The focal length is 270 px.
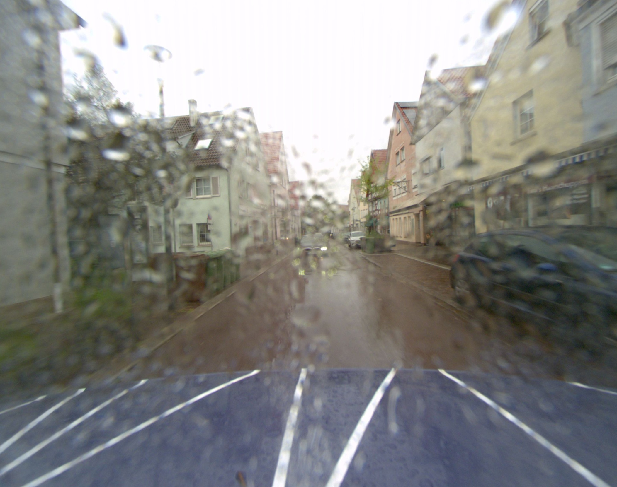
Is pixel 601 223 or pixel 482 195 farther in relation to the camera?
pixel 482 195

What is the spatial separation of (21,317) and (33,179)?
8.51 ft

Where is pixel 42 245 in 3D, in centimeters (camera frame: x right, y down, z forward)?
(-530, 4, 523)

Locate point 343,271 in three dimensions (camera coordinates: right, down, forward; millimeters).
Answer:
(1437, 1149, 11163)

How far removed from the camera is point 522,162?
31.0ft

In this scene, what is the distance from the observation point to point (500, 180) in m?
10.0

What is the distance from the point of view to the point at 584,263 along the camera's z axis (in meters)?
4.11

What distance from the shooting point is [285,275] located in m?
10.8

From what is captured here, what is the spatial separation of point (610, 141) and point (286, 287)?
27.9 feet

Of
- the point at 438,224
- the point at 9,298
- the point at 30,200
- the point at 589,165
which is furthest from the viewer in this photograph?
the point at 438,224

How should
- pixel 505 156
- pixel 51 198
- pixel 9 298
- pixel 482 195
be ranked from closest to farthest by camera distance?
pixel 9 298 → pixel 51 198 → pixel 505 156 → pixel 482 195

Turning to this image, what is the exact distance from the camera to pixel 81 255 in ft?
29.1

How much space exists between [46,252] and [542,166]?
12.8m

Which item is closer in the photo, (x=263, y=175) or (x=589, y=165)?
(x=589, y=165)

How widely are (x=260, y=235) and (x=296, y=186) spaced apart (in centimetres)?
2843

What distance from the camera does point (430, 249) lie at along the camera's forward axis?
57.1 ft

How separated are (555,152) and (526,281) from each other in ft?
23.7

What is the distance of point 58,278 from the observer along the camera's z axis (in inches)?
217

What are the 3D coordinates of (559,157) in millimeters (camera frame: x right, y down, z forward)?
(7493, -2589, 8009)

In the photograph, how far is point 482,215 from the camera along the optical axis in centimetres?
1208

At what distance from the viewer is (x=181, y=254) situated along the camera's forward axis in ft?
58.2

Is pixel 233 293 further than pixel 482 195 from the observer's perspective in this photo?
No

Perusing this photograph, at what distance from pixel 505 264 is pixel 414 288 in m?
3.57
